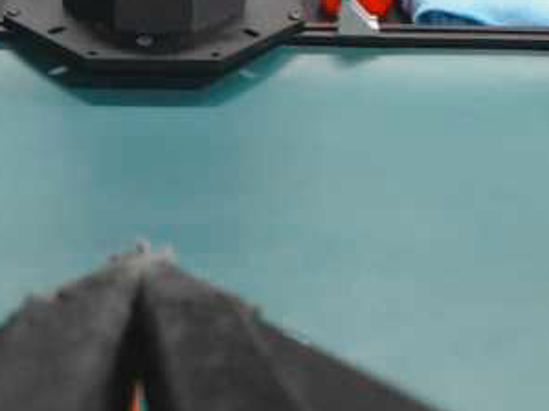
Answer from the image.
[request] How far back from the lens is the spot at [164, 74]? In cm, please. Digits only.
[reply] 64.7
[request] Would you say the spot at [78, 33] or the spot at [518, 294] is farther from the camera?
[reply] spot at [78, 33]
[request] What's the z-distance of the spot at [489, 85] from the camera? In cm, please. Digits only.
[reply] 69.0
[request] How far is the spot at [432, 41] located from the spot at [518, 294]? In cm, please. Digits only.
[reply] 23.9
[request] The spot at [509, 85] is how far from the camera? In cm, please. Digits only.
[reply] 69.2
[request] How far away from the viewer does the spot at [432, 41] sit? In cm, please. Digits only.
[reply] 71.9
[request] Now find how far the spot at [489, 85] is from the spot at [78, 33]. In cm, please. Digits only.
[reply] 23.7
